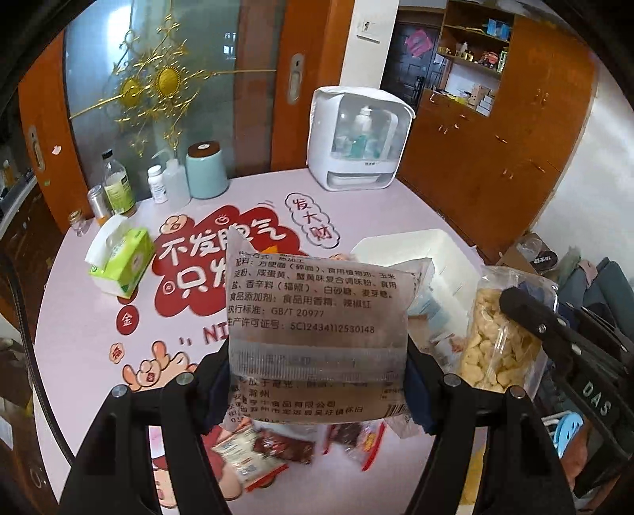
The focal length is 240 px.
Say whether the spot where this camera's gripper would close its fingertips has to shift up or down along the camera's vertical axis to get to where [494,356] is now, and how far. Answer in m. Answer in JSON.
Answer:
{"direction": "down", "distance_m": 0.025}

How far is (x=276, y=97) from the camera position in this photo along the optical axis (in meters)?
0.567

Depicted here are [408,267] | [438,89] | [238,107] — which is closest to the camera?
[408,267]

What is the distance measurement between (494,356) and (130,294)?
541mm

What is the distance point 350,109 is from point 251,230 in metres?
0.403

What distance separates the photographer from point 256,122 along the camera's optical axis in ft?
2.039

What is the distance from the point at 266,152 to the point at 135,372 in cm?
69.7

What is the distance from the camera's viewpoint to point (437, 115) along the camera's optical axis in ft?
5.369

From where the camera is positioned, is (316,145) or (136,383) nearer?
(136,383)

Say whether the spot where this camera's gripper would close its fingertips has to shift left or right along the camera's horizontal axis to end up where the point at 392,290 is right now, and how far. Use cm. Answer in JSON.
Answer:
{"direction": "right", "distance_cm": 3.2}

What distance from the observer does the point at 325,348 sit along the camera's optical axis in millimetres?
85

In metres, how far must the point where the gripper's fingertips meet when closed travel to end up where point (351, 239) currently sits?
0.453

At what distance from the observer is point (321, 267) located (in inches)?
3.76

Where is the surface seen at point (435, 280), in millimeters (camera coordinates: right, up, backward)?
(274, -27, -509)

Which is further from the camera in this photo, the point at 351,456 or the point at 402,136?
the point at 402,136

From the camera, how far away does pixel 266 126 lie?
2.098 ft

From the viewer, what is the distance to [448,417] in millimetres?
55

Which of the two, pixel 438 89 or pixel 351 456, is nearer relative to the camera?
pixel 351 456

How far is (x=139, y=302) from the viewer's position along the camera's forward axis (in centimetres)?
37.7

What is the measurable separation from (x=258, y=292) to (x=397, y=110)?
2.284 feet

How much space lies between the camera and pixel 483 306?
0.469 ft

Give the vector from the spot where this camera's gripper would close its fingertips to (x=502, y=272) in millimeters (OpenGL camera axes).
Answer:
(133, 32, -5)

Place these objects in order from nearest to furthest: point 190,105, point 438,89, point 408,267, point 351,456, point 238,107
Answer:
point 408,267 → point 351,456 → point 190,105 → point 238,107 → point 438,89

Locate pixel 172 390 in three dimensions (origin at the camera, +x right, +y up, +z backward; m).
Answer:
(-0.047, -0.040, -0.064)

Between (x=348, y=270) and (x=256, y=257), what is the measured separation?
0.120ft

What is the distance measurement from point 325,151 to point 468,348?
57.6 centimetres

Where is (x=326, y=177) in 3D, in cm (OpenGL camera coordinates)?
(3.1, 25.1, -63.7)
